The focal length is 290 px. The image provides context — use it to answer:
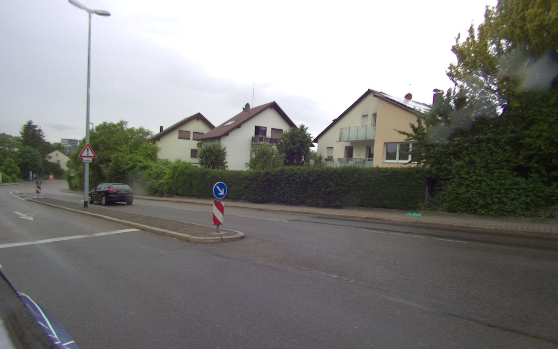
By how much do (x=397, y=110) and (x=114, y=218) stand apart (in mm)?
19600

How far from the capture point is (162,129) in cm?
5178

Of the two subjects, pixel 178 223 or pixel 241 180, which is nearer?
pixel 178 223

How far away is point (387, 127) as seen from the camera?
73.5 feet

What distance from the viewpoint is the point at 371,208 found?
14.4 meters

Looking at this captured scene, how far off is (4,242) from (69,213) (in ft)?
26.1

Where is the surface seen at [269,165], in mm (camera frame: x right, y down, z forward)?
(-412, -628, 22217)

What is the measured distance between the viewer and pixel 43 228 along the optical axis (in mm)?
9719

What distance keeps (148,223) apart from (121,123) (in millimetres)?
37606

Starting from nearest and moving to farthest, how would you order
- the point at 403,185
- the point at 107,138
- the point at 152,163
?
the point at 403,185, the point at 152,163, the point at 107,138

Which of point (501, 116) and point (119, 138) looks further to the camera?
point (119, 138)

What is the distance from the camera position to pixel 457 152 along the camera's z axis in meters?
11.9

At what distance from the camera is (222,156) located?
98.0 ft

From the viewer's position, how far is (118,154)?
36907 mm

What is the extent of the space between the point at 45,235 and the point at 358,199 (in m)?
12.7

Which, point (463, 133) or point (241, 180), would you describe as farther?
point (241, 180)

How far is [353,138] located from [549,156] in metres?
15.9

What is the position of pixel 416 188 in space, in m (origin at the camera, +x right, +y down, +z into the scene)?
(6.30, 0.64, 12.92)

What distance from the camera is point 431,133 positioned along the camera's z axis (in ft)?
41.3

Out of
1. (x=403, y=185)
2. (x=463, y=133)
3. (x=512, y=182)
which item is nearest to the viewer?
(x=512, y=182)

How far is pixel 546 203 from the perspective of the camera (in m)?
10.3

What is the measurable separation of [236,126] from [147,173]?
464 inches

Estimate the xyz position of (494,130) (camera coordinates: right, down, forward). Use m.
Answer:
(8.41, -1.62, 11.09)
